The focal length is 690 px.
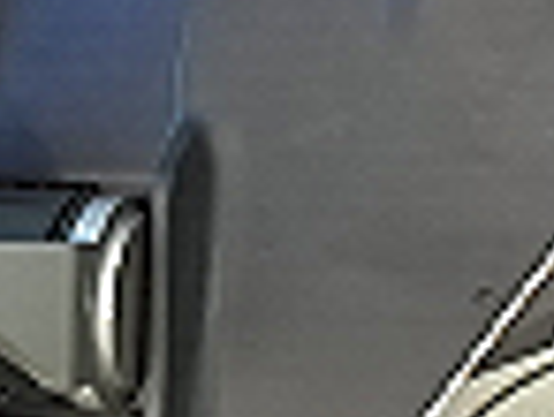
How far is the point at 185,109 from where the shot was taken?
487mm

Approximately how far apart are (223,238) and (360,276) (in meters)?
0.095

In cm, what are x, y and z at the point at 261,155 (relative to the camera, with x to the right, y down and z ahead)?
(-1.1, -3.6, 47.4)

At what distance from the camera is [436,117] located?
1.523ft

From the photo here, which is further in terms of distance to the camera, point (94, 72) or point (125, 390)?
point (94, 72)

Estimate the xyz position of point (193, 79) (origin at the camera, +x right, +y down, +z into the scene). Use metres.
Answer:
(-0.060, -0.092, 0.489)

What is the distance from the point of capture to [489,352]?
42.2cm

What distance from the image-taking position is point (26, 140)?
0.520 meters

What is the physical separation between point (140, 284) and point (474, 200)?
0.221 m

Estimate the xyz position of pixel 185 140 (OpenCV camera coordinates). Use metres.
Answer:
(-0.065, -0.048, 0.483)

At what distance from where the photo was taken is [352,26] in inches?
18.78

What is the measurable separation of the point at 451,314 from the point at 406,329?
3.0 cm

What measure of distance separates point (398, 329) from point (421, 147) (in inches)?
4.72

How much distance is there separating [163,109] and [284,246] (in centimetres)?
13.3

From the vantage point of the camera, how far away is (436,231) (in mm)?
457

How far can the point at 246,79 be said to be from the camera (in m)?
0.483

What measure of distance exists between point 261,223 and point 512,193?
0.159 meters

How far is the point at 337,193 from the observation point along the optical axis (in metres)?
0.466

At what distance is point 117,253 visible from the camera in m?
0.411
